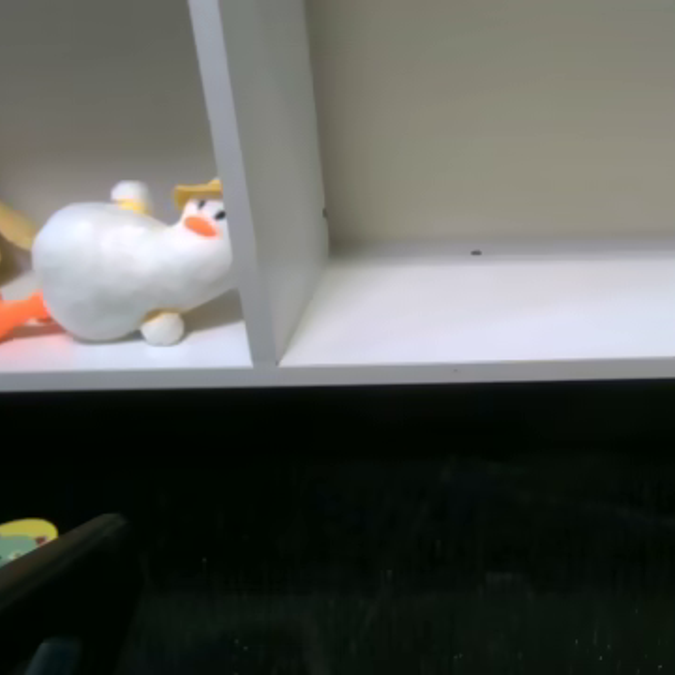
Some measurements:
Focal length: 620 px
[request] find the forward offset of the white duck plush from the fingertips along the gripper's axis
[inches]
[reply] 9.2 inches
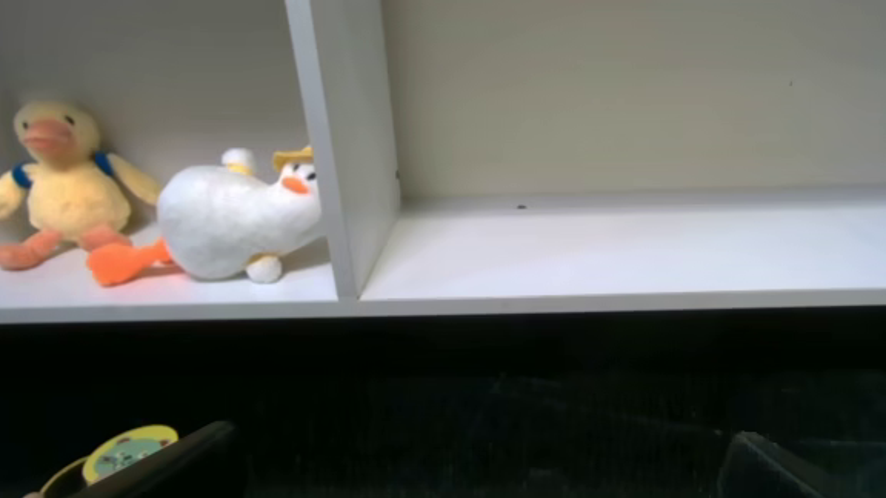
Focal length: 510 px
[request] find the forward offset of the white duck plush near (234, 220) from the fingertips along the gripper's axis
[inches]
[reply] 9.2 inches
